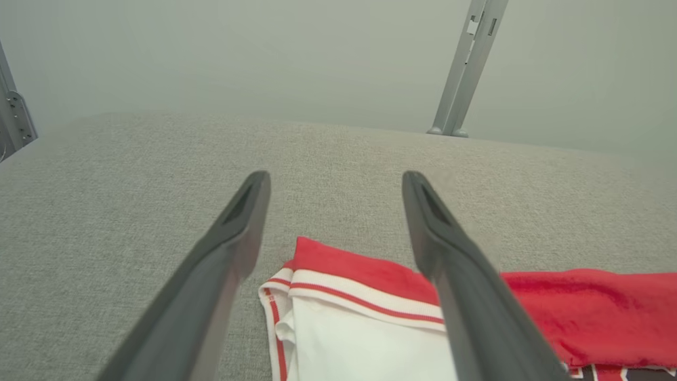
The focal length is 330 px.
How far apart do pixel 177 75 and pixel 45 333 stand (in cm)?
63.3

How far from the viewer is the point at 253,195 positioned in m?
0.091

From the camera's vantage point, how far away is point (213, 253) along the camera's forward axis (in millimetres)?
74

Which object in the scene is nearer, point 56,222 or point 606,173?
point 56,222

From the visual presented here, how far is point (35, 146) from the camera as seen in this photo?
354 millimetres

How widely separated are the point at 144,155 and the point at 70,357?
21.1 cm

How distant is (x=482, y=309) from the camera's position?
0.068 metres

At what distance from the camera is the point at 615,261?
11.66 inches

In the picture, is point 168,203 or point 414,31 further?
point 414,31

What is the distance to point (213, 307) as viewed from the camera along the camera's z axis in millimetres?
67

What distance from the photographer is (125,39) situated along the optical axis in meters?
0.635

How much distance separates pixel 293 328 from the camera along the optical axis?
0.190m

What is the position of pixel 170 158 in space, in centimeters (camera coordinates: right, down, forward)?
(-17.4, -3.3, 33.6)

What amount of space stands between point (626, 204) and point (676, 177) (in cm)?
19.4

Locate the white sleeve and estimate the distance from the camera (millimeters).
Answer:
[358,350], 184 millimeters

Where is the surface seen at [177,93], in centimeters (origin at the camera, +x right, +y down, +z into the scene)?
(-36.0, -21.9, 71.6)

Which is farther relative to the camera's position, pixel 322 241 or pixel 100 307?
pixel 322 241

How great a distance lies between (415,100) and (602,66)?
0.432m
